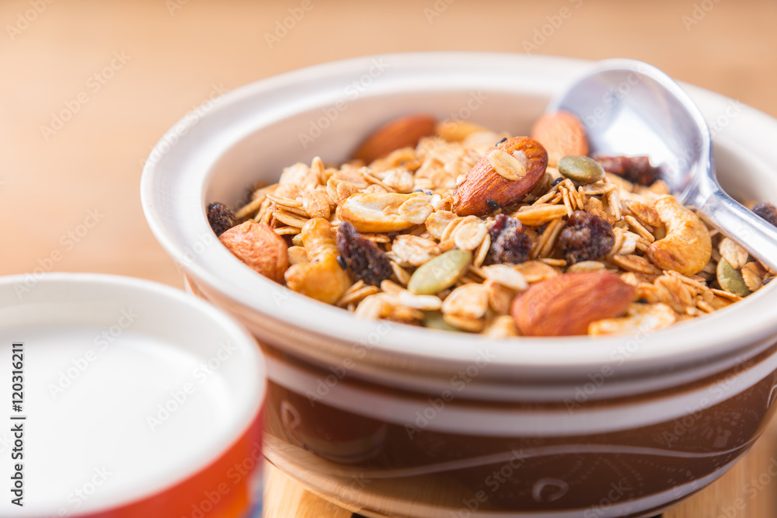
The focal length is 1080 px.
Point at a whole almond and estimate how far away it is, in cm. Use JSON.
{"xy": [570, 304], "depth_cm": 18.8}
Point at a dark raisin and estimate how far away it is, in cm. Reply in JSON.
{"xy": [362, 255], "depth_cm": 20.3}
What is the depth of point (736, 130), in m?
0.248
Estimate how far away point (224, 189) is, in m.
0.235
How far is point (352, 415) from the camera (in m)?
0.181
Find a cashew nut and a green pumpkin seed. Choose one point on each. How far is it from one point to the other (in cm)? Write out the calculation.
Cashew nut: at (319, 265), depth ~ 20.0 cm
Green pumpkin seed: at (439, 272), depth ~ 19.8 cm
Difference in the image plane ~ 2.2 cm
Depth difference = 20.0 - 19.8 = 0.2 cm
Total distance = sqrt(difference in the image plane**2 + depth difference**2) = sqrt(2.2**2 + 0.2**2) = 2.2 cm
